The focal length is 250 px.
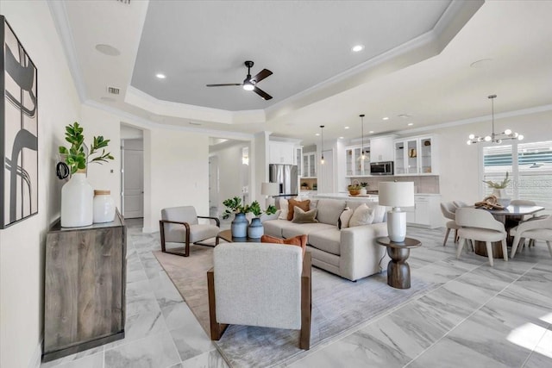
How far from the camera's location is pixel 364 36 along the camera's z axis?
9.67ft

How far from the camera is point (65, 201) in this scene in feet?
6.48

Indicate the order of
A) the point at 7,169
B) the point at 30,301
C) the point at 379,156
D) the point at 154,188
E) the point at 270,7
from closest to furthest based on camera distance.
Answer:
the point at 7,169
the point at 30,301
the point at 270,7
the point at 154,188
the point at 379,156

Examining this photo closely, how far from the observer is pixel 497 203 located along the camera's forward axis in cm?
438

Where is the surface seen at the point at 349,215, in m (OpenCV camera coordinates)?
(1.11, 0.47, 3.83)

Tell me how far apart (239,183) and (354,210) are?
219 inches

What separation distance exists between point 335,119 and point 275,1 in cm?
371

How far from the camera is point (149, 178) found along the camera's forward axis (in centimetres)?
597

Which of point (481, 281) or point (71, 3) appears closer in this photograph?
point (71, 3)

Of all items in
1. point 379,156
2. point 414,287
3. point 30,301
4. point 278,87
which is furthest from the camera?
point 379,156

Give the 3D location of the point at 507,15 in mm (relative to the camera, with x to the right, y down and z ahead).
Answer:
(2063, -1498, 2264)

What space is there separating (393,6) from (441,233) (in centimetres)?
537

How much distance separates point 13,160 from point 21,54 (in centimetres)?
58

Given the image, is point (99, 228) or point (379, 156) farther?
point (379, 156)

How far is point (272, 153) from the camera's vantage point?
24.7 feet

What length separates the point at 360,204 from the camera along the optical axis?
383 centimetres

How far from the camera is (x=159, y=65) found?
3.68m

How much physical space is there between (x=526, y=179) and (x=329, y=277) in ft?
17.2

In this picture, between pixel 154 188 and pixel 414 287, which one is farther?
pixel 154 188

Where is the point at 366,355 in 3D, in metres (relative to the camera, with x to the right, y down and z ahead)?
(0.65, 1.23, 1.83)

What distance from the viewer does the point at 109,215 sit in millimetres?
2232

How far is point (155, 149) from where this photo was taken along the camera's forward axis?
6.05m

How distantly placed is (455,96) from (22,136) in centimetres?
556
